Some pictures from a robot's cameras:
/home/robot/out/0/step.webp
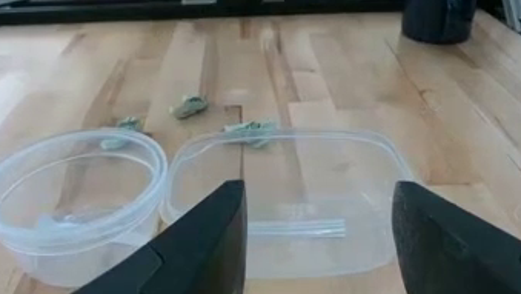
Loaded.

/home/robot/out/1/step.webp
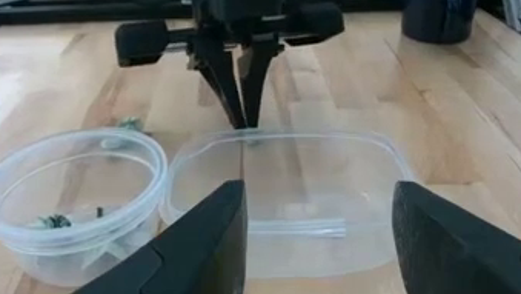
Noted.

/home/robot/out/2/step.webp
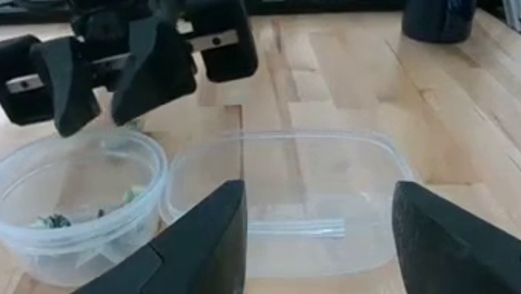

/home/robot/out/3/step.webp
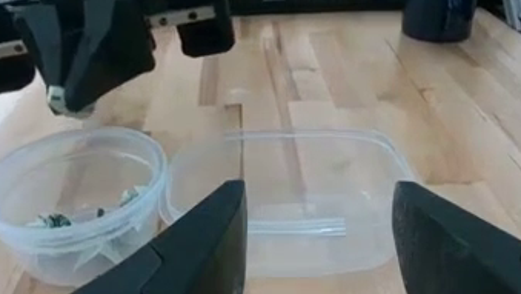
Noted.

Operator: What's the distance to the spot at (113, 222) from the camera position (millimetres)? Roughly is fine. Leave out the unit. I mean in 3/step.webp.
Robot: 298
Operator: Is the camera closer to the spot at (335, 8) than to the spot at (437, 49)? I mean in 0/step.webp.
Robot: no
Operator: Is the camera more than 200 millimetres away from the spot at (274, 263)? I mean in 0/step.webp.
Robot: yes
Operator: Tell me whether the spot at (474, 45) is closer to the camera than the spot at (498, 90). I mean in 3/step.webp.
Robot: no
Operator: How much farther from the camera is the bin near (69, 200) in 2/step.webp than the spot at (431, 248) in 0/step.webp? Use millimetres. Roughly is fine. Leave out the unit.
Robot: 319
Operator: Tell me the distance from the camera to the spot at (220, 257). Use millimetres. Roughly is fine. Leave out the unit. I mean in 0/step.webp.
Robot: 78
